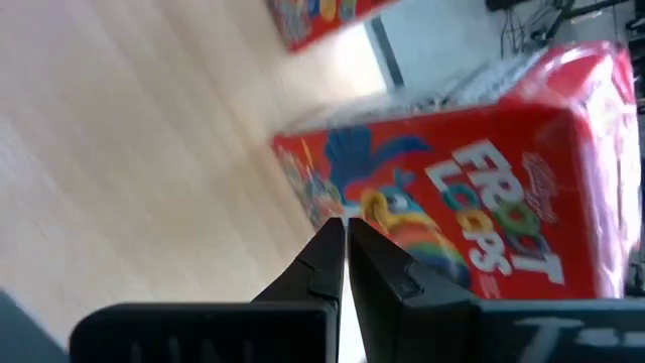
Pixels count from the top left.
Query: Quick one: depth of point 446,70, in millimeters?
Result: 1789 mm.
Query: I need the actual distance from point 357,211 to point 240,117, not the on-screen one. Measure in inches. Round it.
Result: 3 in.
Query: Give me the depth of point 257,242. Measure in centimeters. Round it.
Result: 16 cm.
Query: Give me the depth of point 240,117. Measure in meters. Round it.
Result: 0.15 m.
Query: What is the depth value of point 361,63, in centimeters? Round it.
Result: 19 cm.
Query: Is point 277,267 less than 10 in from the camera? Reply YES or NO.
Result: YES.
